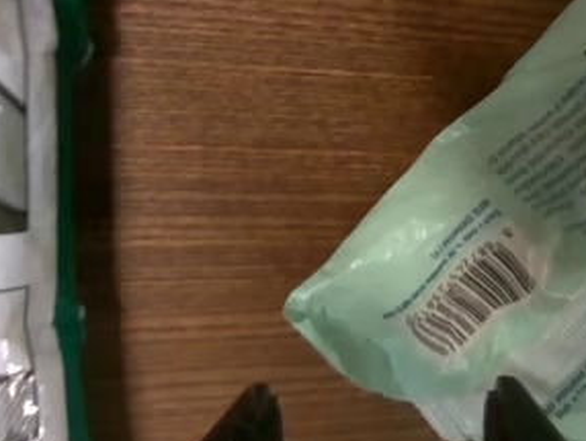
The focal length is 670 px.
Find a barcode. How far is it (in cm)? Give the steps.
Location: (490, 284)
Edge pixels: (418, 337), (518, 258)
Size in the image = sqrt((518 - 418)^2 + (337 - 258)^2) = 127 px
True size ≈ 2.3 cm
Depth = focal length * true size / size in the image = 670 * 2.3 / 127 = 12.1 cm
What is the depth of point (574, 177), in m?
0.116
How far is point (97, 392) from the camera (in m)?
0.129
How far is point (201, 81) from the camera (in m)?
0.117
